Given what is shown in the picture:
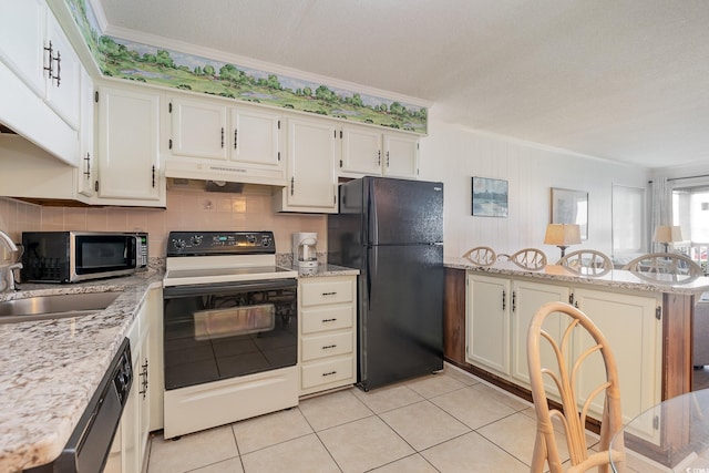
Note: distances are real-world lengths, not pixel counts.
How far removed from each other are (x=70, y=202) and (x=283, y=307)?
56.6 inches

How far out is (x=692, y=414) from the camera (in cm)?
110

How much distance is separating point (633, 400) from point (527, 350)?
1.48 metres

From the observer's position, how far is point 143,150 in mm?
2182

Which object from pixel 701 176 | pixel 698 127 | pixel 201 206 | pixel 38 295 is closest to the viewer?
pixel 38 295

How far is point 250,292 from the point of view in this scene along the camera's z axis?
2.07 metres

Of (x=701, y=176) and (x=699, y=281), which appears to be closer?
(x=699, y=281)

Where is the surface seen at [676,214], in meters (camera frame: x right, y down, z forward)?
(5.61, -0.39, 5.79)

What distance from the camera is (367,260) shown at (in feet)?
8.02

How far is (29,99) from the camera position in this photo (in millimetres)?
1232

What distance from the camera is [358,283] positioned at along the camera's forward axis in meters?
2.52

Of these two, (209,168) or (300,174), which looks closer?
(209,168)

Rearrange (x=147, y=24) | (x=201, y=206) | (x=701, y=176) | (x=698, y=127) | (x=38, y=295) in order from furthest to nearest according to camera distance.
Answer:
1. (x=701, y=176)
2. (x=698, y=127)
3. (x=201, y=206)
4. (x=147, y=24)
5. (x=38, y=295)

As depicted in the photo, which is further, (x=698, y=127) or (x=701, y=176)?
(x=701, y=176)

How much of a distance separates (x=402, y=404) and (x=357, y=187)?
1589 mm

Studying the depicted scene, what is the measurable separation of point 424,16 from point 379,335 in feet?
6.91

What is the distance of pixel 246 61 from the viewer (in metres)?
2.44

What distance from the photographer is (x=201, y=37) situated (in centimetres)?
217

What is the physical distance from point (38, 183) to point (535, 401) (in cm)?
233

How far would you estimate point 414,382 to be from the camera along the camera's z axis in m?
2.62

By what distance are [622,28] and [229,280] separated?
2.87m

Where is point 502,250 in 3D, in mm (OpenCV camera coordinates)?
(1931, 188, 4336)

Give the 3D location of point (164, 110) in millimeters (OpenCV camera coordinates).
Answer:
(-1277, -849, 2232)
